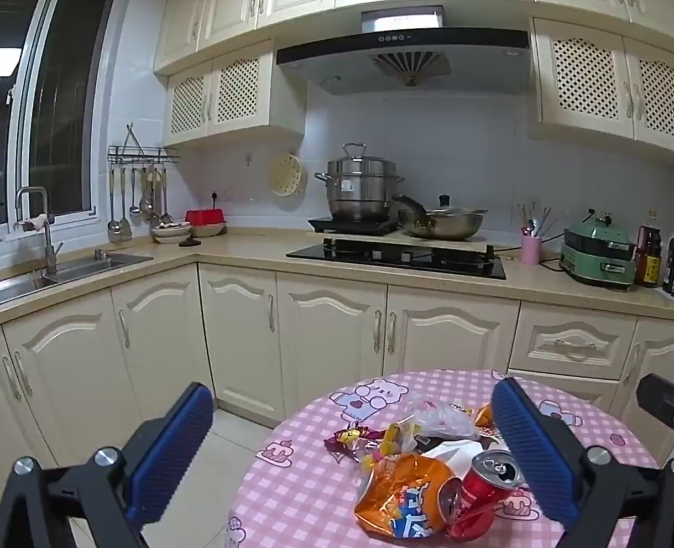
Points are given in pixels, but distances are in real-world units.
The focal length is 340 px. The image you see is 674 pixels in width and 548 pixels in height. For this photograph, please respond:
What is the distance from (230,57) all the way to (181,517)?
194.8 cm

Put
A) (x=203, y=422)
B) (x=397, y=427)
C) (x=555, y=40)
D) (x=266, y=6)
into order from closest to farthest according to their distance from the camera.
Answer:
(x=203, y=422) < (x=397, y=427) < (x=555, y=40) < (x=266, y=6)

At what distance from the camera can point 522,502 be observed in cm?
28.8

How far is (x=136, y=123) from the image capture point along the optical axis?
4.773 feet

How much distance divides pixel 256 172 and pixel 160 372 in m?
1.14

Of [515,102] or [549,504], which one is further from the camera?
[515,102]

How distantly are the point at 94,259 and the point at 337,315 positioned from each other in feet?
3.12

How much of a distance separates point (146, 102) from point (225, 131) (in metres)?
0.58

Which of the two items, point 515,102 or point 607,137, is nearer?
point 607,137

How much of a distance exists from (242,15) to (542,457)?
67.46 inches

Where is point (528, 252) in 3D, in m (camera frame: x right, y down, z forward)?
(0.753, -0.091, 1.190)

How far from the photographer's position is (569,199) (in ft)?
3.91

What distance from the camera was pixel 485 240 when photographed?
1.31m

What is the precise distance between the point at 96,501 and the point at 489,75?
1.44 meters

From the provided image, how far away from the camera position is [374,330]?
1072 mm

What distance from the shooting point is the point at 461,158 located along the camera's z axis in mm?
1355

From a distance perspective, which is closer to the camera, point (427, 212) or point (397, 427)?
point (397, 427)

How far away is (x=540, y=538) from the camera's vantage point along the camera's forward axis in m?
0.23

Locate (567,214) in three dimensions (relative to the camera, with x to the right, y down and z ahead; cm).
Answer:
(98.7, -26.6, 120.9)

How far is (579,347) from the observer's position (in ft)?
2.67

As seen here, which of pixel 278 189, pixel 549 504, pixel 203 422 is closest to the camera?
pixel 549 504

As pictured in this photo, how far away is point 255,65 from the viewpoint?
1.32 meters

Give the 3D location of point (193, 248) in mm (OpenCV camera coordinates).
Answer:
(-623, -116, 1389)
